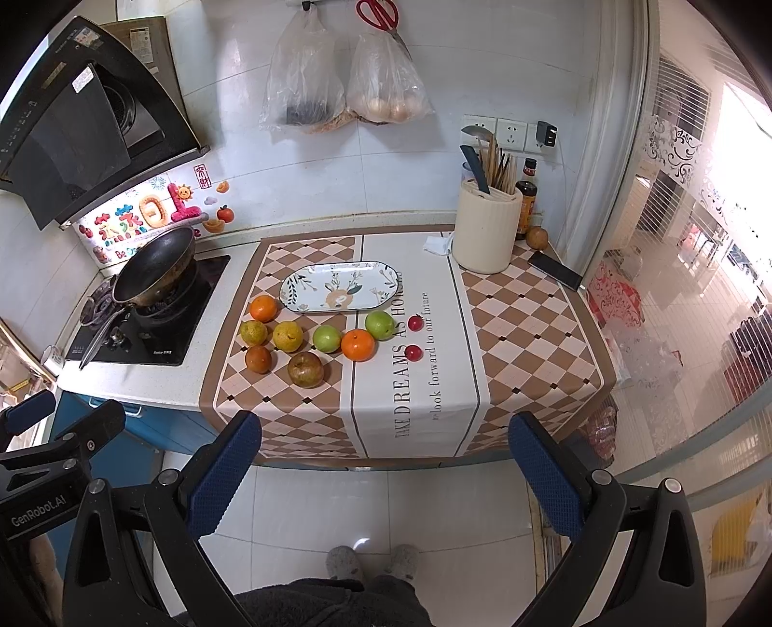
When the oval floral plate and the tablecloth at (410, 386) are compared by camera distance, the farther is the oval floral plate.
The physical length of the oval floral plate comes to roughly 0.285 m.
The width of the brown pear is 0.066 m.
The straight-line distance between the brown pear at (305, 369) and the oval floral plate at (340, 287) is 0.252 m.
